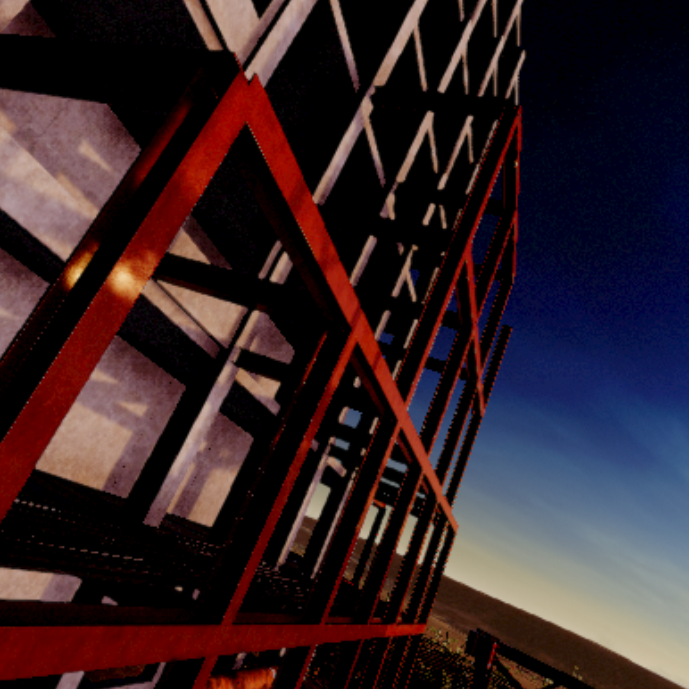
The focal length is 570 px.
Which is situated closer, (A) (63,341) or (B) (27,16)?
(A) (63,341)

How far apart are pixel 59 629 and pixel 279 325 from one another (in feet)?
60.6

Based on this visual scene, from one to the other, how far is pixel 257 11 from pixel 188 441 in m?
8.54

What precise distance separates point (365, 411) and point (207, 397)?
333 cm

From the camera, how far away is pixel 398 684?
2361cm

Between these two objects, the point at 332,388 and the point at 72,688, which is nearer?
the point at 332,388

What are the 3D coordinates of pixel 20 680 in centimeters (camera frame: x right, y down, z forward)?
(-697, 713, 1254)

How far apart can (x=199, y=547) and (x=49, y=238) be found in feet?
22.5

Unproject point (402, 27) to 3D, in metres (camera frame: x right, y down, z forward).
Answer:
(1.60, -8.93, 15.42)

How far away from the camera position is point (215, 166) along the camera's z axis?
4.02 m

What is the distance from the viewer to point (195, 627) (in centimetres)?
585

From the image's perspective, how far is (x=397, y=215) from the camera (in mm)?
26766

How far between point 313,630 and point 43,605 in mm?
6230

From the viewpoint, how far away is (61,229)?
7.64m

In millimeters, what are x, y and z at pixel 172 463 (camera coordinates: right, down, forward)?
(-3488, 2330, 11544)

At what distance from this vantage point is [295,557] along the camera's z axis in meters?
30.1

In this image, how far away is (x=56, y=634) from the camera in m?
3.99

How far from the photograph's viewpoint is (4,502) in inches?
128

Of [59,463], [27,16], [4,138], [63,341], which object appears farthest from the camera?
[59,463]

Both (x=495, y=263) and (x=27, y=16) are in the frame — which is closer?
(x=27, y=16)

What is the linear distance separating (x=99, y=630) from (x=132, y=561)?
248cm

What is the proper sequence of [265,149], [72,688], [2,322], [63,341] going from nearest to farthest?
[63,341] → [265,149] → [72,688] → [2,322]

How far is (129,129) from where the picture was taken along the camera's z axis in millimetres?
12912
